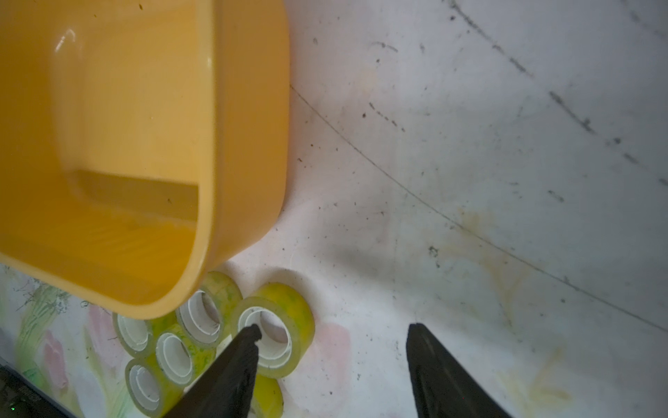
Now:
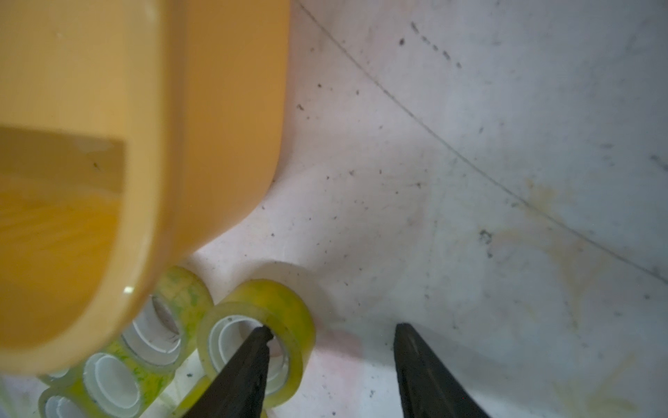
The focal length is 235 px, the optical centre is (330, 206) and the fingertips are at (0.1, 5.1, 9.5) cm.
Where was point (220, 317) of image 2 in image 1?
[246, 307]
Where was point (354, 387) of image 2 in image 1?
[345, 370]
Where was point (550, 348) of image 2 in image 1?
[492, 342]
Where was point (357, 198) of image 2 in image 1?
[340, 222]
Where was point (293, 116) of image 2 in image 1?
[295, 166]
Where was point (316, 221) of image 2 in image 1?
[312, 239]
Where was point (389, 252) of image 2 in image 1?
[365, 262]
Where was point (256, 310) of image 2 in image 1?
[270, 304]
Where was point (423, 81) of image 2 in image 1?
[380, 141]
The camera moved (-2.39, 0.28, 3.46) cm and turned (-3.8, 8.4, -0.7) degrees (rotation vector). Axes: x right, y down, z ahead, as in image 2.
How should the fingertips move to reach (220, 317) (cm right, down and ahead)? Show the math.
Same point in image 1: (246, 307)
Lens distortion: small, but non-square pixels can throw off triangulation
Estimated depth ≈ 9.8 cm
Right of the camera ≈ -4.6 cm
Down from the camera ≈ 4.4 cm
Offset = (right, down, depth) − fingertips = (-4.6, 4.4, 9.8) − (0.1, 5.1, 9.5) = (-4.7, -0.7, 0.3) cm
Between the fingers? maybe
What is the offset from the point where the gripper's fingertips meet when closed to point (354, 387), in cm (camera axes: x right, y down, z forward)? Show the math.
Same point in image 1: (345, 370)
Lens distortion: small
Corrected for the turn = (345, 370) rotated by (3.8, -8.4, 0.7) degrees = (309, 348)
Disparity in x = 309 − 354 = -45 px
Pixels from centre = 309 − 330 = -21 px
Depth = (focal length × move right − pixels from centre × move ahead) / disparity = (235 × (-2.39) − (-21) × 3.46) / (-45) = (-561.65 − (-72.66)) / (-45) = -488.99 / (-45) = 10.9 cm
Right of the camera ≈ 1.1 cm
Down from the camera ≈ 7.9 cm
Offset = (right, down, depth) − fingertips = (1.1, 7.9, 10.9) − (0.1, 5.1, 9.5) = (1.0, 2.8, 1.4) cm
Between the fingers? no
